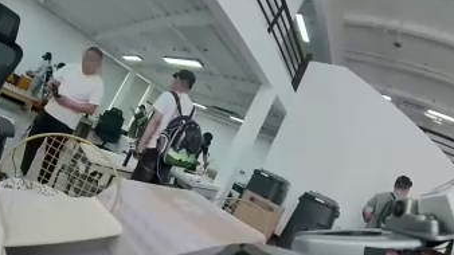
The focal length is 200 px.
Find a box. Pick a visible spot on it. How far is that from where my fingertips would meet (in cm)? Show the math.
Where the fingertips would meet: pixel (255, 239), depth ~ 11.0 cm
Box: pixel (255, 211), depth ~ 275.2 cm
Forward = object depth - fingertip depth = 275.2 - 11.0 = 264.2 cm
Right of the fingertips ~ 19.4 cm
Down from the fingertips ~ 86.3 cm
Straight-line distance = sqrt(forward**2 + right**2 + down**2) = sqrt(264.2**2 + 19.4**2 + 86.3**2) = 278.6 cm
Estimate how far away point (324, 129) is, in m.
3.469
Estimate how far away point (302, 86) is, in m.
3.941
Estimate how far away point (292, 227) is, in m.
2.670
